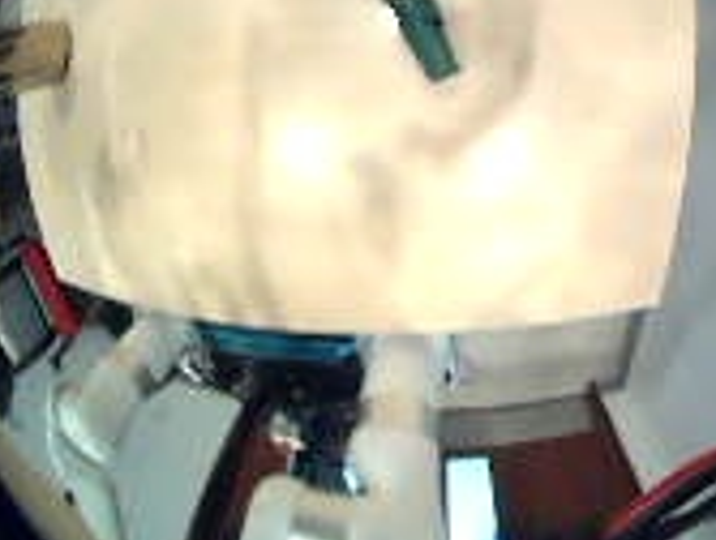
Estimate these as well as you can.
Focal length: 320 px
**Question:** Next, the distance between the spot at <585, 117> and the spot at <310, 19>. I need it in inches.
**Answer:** 11.2 in

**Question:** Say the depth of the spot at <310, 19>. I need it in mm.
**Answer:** 254 mm

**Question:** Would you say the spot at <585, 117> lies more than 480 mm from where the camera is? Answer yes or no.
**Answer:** no

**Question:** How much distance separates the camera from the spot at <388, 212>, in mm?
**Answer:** 334 mm

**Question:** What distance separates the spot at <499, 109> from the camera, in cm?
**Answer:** 24.6 cm

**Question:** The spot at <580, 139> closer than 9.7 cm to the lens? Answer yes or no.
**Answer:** no

